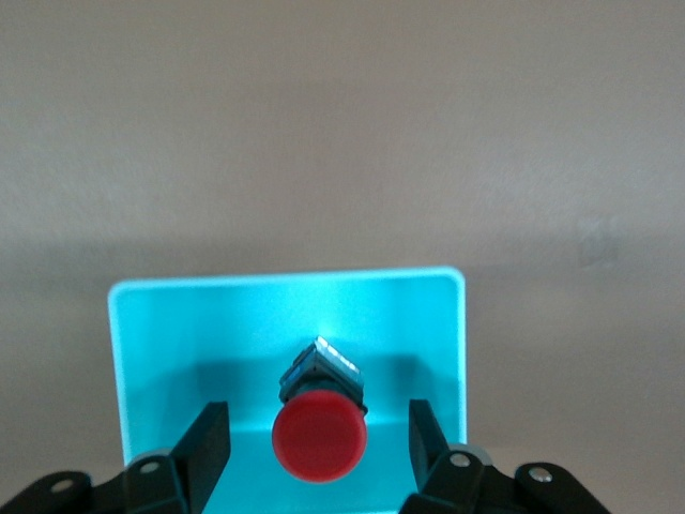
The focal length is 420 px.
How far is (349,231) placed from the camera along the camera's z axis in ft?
0.774

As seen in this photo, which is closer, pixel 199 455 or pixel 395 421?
pixel 199 455

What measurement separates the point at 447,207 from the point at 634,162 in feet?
0.365

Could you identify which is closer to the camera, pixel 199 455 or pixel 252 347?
pixel 199 455

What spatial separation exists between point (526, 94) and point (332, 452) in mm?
210

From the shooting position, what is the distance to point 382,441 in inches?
9.42

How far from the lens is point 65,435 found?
244 mm

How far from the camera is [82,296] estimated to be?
235 millimetres

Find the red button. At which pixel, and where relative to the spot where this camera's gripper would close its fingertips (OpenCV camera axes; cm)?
[318,433], offset (0.0, 0.5, -0.2)

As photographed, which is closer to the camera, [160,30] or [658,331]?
[160,30]

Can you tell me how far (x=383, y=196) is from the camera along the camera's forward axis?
23.4 cm

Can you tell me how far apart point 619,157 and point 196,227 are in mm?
244

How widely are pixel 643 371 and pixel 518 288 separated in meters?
0.096

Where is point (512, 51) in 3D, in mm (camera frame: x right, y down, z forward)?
(92, -116, 227)

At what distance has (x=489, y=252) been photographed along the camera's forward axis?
24.0 centimetres

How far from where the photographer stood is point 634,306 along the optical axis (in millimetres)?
247

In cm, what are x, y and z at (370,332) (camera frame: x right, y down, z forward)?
(1.5, 4.2, 24.5)

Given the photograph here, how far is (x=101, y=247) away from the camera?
0.232m
